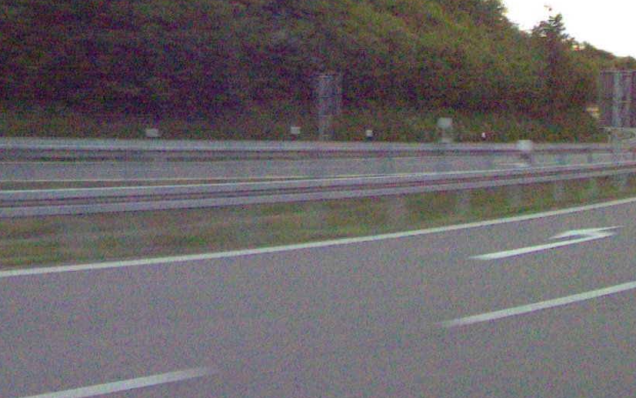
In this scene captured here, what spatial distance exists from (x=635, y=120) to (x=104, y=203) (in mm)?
18332

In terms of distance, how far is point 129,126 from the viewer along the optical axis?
2514 cm

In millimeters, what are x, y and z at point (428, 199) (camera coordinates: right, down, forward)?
(2230, -3, 16034)

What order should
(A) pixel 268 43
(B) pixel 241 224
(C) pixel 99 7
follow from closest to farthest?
(B) pixel 241 224, (C) pixel 99 7, (A) pixel 268 43

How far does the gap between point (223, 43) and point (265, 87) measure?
128 inches

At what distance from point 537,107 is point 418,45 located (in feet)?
63.2

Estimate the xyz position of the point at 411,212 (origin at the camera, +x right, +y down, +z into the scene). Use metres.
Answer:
(1.74, 0.24, 14.82)

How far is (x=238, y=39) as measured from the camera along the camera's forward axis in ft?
94.8

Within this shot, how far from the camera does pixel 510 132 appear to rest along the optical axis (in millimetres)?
47962

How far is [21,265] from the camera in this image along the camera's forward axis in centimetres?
801

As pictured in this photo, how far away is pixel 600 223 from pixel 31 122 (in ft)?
53.7

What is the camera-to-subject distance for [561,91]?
59531 mm

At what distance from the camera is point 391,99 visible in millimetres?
39647

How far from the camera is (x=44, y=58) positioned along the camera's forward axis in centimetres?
2301

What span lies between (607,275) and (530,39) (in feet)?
200

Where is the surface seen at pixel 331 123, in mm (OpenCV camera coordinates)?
(491, -2895, 30309)

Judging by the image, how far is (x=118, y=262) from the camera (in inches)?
337

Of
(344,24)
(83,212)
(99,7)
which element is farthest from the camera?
(344,24)

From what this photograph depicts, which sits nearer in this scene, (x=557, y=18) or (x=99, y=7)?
(x=99, y=7)

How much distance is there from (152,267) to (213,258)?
842mm

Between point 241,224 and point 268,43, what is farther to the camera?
point 268,43

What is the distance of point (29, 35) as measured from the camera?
75.2 feet
